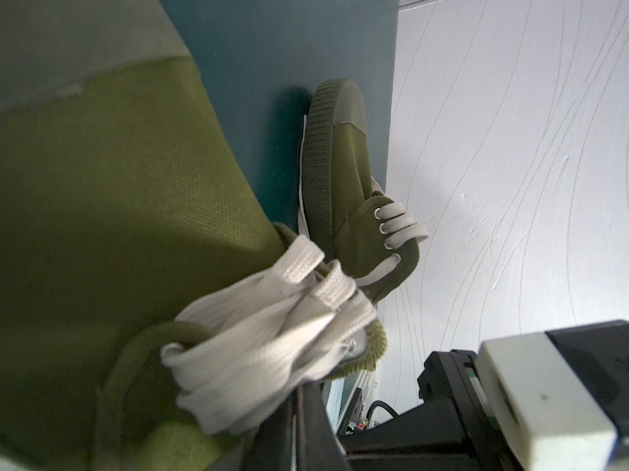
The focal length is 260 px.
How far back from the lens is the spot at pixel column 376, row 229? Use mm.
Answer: Approximately 215 millimeters.
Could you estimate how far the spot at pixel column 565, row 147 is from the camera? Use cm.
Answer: The depth is 50.2 centimeters.
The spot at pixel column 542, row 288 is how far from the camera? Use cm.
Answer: Maybe 55.5 centimeters.
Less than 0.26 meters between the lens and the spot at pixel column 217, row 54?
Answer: yes
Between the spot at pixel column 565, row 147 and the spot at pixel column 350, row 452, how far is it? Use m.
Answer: My estimate is 0.609 meters.
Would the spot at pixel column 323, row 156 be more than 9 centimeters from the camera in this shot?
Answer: yes
